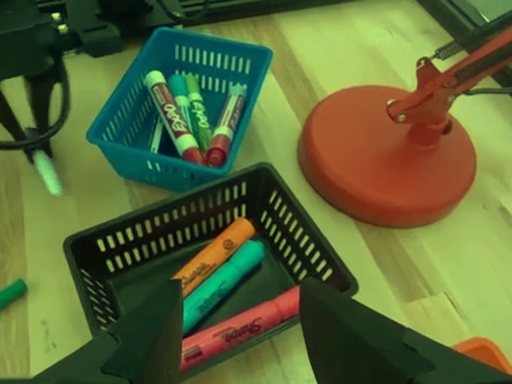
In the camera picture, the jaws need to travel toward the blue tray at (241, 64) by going up.
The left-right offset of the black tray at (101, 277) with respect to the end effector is 8.5 centimeters to the left.
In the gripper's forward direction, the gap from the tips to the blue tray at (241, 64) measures 30.0 centimeters.
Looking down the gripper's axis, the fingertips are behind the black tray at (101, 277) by 16.0 centimeters.
